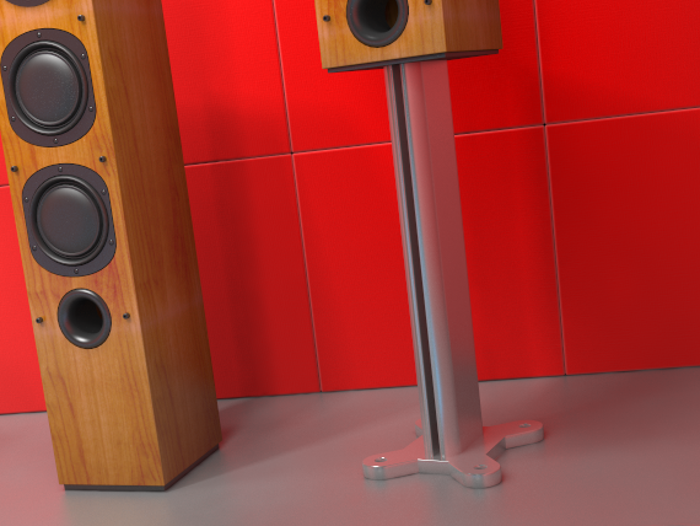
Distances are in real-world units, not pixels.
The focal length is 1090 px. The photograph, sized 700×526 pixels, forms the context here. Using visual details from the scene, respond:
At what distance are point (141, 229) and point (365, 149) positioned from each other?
59 cm

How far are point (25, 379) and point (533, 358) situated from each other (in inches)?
43.1

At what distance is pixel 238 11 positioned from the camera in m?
2.16

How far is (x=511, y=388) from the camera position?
2.14 m

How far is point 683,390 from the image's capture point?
2.01 m

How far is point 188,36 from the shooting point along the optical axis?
2.18 meters

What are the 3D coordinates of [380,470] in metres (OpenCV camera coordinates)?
(0.05, 0.33, 1.71)

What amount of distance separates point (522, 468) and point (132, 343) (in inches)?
25.5

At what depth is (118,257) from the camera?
171 cm

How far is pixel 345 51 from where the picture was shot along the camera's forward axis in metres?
1.62

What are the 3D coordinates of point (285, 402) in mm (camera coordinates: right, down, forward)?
(-133, 286, 2226)

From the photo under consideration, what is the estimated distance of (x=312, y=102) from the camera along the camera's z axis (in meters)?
2.17

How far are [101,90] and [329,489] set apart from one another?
2.34ft

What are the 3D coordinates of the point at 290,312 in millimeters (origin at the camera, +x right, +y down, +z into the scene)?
(-124, 103, 2248)

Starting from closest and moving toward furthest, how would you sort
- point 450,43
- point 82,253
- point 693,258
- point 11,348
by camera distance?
point 450,43
point 82,253
point 693,258
point 11,348

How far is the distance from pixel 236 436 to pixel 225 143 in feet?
1.96

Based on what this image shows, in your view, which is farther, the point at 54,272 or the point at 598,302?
the point at 598,302

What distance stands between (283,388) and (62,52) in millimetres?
893

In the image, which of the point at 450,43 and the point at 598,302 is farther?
the point at 598,302

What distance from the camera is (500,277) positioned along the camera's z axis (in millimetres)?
2174

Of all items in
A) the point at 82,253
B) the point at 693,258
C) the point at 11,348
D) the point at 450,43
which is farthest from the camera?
the point at 11,348

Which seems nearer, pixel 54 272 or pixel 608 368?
pixel 54 272

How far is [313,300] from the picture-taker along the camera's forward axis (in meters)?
2.24
